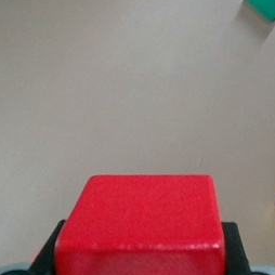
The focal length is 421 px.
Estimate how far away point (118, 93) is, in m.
0.446
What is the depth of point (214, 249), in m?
0.116
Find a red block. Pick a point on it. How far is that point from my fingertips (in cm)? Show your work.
Where the fingertips would meet: at (146, 243), depth ≈ 16.4 cm
Red block: at (141, 249), depth ≈ 11.6 cm
Forward = object depth − fingertip depth = 11.6 − 16.4 = -4.8 cm
Right of the fingertips ≈ 0.1 cm
Down from the fingertips ≈ -1.7 cm
Total distance = √(forward² + right² + down²) = √((-4.8)² + 0.1² + (-1.7)²) = 5.1 cm
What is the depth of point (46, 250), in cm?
13.3
